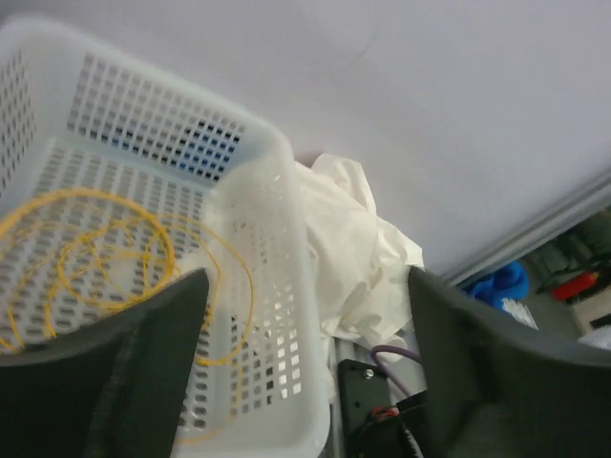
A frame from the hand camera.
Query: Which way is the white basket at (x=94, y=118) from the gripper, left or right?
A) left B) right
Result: A
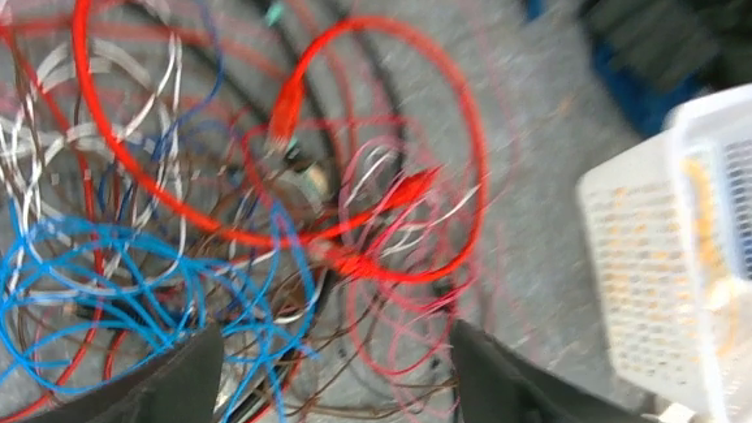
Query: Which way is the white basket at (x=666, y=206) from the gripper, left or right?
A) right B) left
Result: A
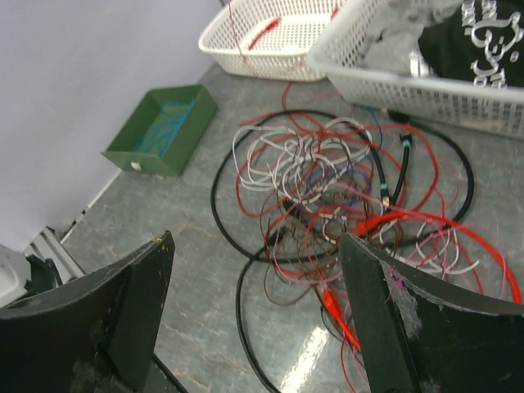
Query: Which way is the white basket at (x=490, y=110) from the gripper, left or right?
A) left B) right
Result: B
